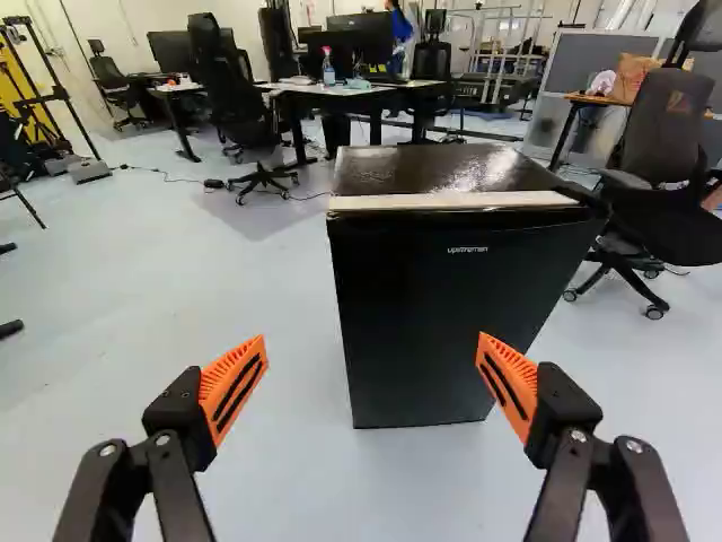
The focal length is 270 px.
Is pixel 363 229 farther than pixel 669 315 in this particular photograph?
No

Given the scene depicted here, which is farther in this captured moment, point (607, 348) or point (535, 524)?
point (607, 348)

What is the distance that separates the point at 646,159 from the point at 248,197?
255.5 cm

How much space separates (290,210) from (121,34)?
5096 mm

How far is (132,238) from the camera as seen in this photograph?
1822mm

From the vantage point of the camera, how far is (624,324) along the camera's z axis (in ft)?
4.099

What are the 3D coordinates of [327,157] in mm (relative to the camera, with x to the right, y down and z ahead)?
(-523, -1481, 3183)

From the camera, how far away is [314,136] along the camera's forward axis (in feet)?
12.785

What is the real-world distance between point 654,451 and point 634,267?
1832mm

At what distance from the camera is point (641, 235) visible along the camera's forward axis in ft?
3.558

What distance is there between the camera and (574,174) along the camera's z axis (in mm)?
2763

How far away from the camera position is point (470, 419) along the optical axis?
90.6cm

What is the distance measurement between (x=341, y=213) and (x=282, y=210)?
1863 mm

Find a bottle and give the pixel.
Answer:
(327, 70)

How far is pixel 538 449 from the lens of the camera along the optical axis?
11.5cm

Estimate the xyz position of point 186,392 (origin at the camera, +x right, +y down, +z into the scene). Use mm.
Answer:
(-85, 50, 123)

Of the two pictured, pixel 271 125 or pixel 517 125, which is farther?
pixel 517 125

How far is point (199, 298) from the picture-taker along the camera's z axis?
1.367m
